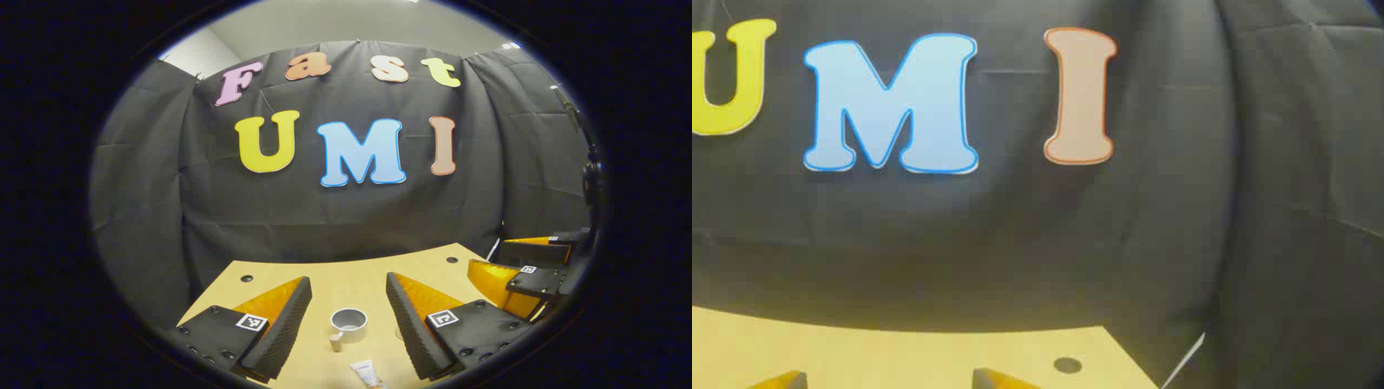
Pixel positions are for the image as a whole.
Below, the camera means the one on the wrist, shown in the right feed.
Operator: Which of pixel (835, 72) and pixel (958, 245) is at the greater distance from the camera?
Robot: Pixel (958, 245), it's more distant.
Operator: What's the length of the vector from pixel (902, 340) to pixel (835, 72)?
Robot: Around 0.572 m, point to point.
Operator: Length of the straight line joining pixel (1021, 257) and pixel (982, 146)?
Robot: My estimate is 0.257 m.
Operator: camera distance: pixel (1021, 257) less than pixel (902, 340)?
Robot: No
